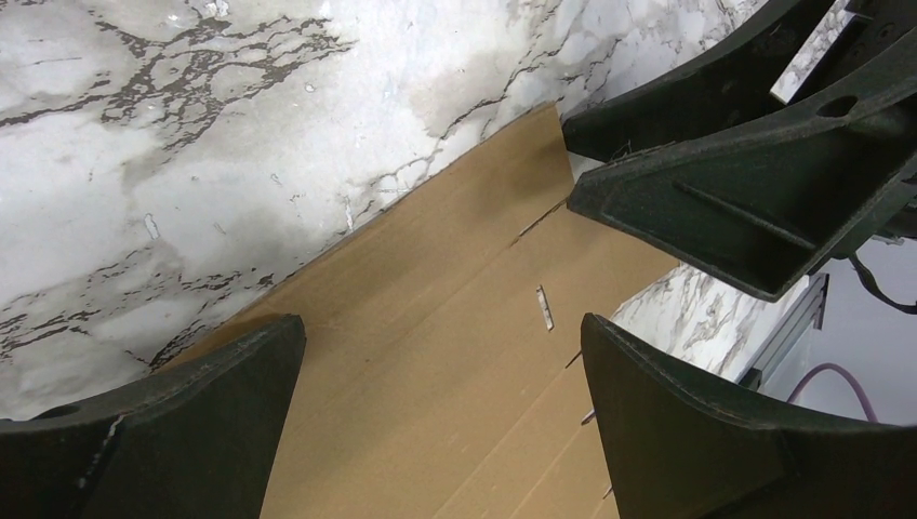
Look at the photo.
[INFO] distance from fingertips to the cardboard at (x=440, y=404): 7.1 centimetres
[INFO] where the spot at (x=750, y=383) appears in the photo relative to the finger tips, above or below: below
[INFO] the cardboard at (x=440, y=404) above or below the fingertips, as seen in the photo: below
